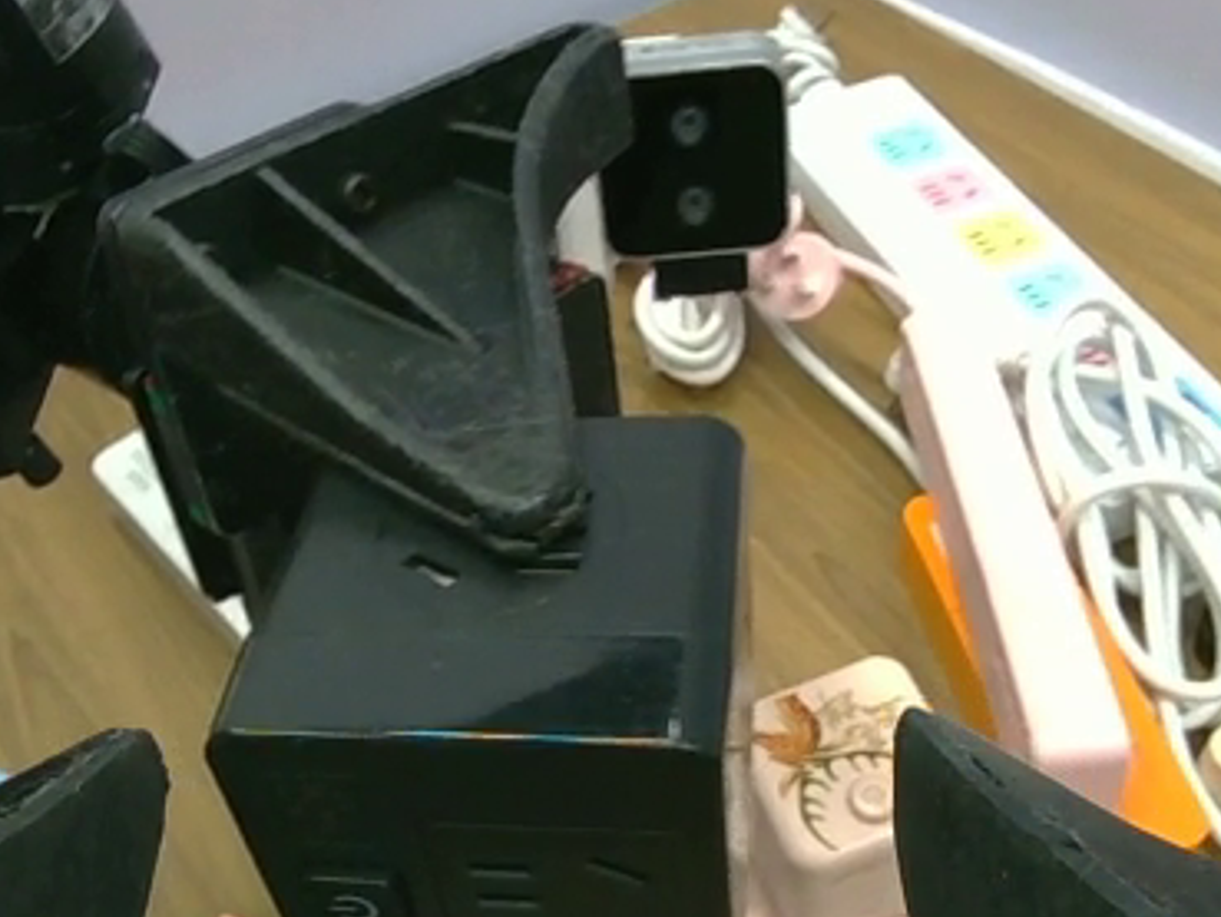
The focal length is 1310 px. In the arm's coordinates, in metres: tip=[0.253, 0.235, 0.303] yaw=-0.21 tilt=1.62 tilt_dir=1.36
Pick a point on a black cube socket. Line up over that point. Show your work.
Black cube socket: at (478, 759)
Going straight down, the gripper lands at: (522, 748)
Offset right in the picture ≈ -0.004 m
Offset up in the picture ≈ -0.004 m
Picture right, in the arm's axes = (cos(yaw), sin(yaw)) = (cos(-0.21), sin(-0.21)) = (0.978, -0.208)
Picture up, in the arm's axes = (-sin(yaw), cos(yaw)) = (0.208, 0.978)
Move = offset right × picture right + offset up × picture up = -0.004 × (0.978, -0.208) + (-0.004) × (0.208, 0.978) = (-0.005, -0.003) m
New position = tip + move = (0.253, 0.235) + (-0.005, -0.003) = (0.248, 0.232) m
Length of the move = √((-0.005)² + (-0.003)²) = 0.006 m
Lined up before the move (within 0.02 m)? 0.006 < 0.02, so yes
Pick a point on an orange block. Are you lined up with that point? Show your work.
Orange block: at (1163, 802)
Going straight down, the gripper lands at: (522, 748)
Offset right in the picture ≈ 0.168 m
Offset up in the picture ≈ 0.136 m (as if seen from straight overhead; perspective puts the point's pixel below the landing spot)
Picture right, in the arm's axes = (cos(yaw), sin(yaw)) = (cos(-0.21), sin(-0.21)) = (0.978, -0.208)
Picture up, in the arm's axes = (-sin(yaw), cos(yaw)) = (0.208, 0.978)
Move = offset right × picture right + offset up × picture up = 0.168 × (0.978, -0.208) + 0.136 × (0.208, 0.978) = (0.193, 0.098) m
New position = tip + move = (0.253, 0.235) + (0.193, 0.098) = (0.446, 0.333) m
Length of the move = √(0.193² + 0.098²) = 0.216 m
Lined up (within 0.02 m)? 0.216 ≥ 0.02, so no
